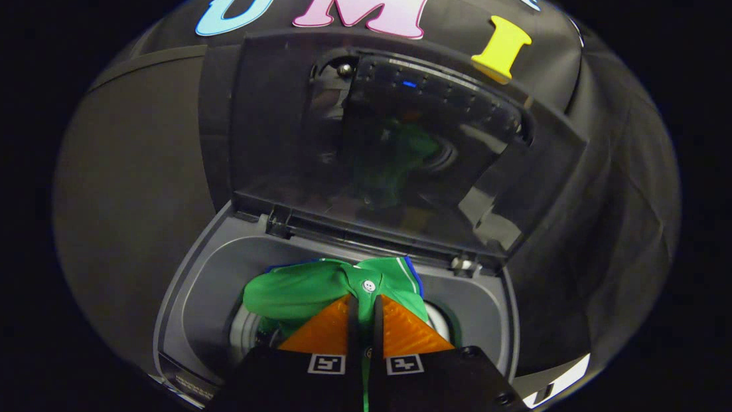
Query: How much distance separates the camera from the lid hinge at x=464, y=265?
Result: 23.4 cm
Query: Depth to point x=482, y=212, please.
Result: 21.6 cm
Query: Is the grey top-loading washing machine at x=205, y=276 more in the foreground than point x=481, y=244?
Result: Yes
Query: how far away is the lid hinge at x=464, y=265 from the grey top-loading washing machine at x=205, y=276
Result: 29.0 cm
